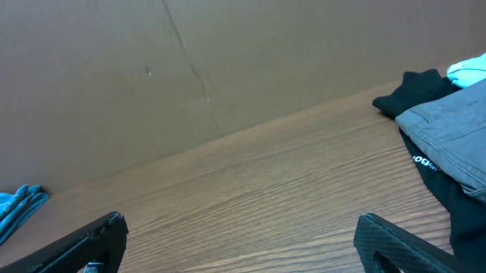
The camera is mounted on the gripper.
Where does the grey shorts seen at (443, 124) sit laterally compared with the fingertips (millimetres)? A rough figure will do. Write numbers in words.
right: two hundred seventy-six millimetres
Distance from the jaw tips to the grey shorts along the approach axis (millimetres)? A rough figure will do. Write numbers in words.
two hundred forty-one millimetres
